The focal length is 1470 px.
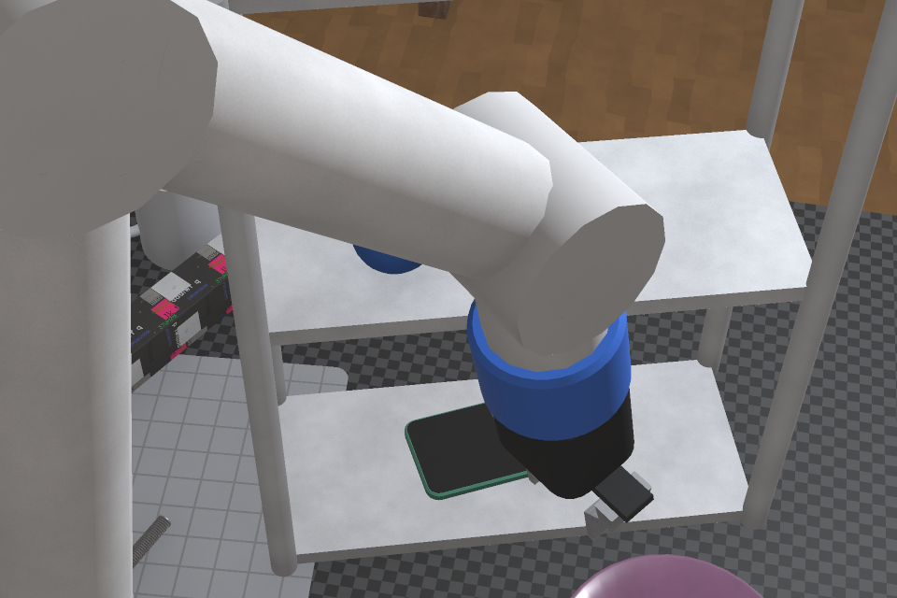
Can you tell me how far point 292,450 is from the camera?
46.45 inches

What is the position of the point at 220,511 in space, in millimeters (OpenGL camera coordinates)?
(-180, -167, -1156)

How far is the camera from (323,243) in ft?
3.199

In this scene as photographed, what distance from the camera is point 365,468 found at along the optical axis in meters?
1.169

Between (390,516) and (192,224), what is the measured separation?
330 millimetres

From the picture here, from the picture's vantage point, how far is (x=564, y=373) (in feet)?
2.128

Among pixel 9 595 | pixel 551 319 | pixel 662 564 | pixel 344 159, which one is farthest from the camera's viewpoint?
pixel 662 564

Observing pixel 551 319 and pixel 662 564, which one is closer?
pixel 551 319

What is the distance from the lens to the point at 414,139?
1.634 ft

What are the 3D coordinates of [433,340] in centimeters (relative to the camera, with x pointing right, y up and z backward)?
(-1.3, -3.6, -127.7)

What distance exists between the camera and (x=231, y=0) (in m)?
0.733

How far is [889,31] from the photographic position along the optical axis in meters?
0.792

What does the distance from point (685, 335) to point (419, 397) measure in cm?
24.6

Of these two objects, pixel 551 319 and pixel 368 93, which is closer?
pixel 368 93

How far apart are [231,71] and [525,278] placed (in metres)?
0.176

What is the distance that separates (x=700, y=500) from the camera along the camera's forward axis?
1.152 m

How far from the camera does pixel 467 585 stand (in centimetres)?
111.5

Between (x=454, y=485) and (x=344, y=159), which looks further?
(x=454, y=485)

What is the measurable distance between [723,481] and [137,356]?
0.487 metres

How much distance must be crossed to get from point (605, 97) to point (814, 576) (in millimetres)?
1512

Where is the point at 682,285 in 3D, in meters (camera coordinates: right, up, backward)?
(0.152, 0.009, -0.953)

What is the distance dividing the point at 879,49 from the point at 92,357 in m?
0.515

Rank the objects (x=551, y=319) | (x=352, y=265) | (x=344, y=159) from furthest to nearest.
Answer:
(x=352, y=265) → (x=551, y=319) → (x=344, y=159)
